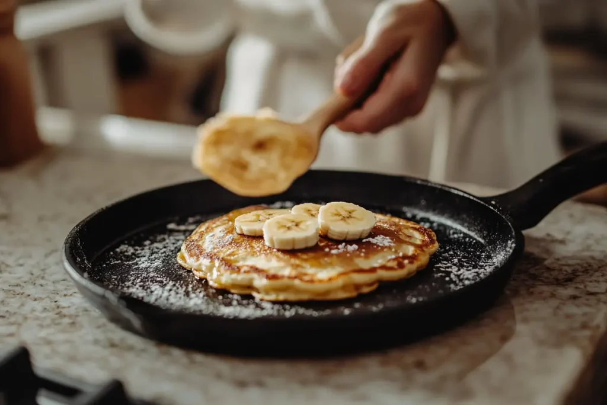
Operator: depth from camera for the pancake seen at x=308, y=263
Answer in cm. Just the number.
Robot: 56.8
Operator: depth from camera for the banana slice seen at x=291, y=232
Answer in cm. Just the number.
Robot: 58.4
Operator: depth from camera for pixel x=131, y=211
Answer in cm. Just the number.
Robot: 66.7
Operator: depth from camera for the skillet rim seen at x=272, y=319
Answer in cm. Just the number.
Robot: 48.9
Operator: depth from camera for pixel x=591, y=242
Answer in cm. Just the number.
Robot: 64.3
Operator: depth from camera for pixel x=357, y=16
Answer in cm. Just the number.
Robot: 83.0
